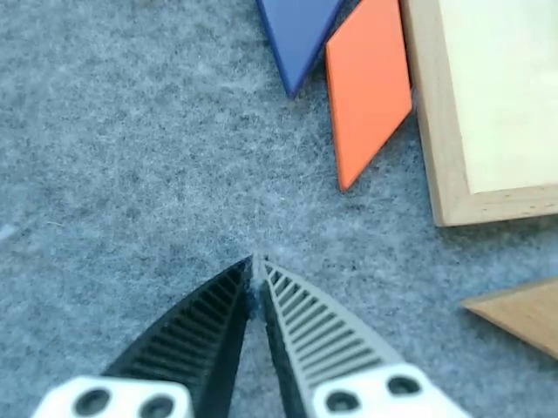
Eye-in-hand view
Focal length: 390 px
**If I'm looking through this camera, how far away is the spot at (156, 117)?
[A] 28 cm
[B] 14 cm**
[B] 14 cm

**What distance separates the spot at (540, 360) from the spot at (187, 37)?
[A] 69 cm
[B] 143 cm
[C] 33 cm
[D] 16 cm**
[D] 16 cm

**From where this photo was taken, how far away is the spot at (187, 37)?
[A] 14 cm
[B] 30 cm**
[A] 14 cm

